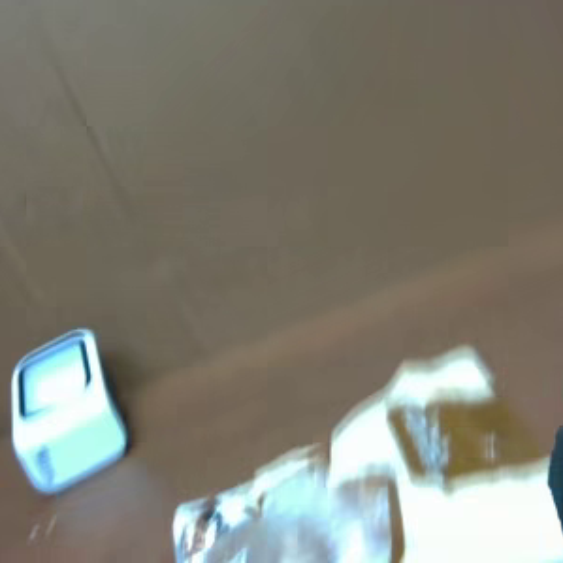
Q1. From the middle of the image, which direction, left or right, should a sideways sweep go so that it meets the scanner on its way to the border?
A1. left

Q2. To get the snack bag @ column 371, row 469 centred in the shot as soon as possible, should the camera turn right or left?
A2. right

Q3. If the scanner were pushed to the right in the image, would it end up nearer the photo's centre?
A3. yes

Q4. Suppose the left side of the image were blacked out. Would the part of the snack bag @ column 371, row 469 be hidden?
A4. no

